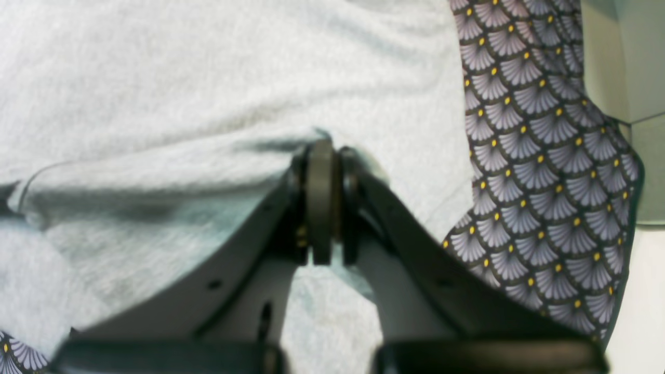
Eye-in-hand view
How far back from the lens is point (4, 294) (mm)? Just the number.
155

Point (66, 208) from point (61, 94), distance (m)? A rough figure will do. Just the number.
0.08

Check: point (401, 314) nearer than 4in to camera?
yep

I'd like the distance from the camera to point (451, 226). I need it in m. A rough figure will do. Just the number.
0.22

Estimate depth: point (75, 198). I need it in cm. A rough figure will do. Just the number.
16

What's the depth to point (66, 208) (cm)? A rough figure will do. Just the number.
16

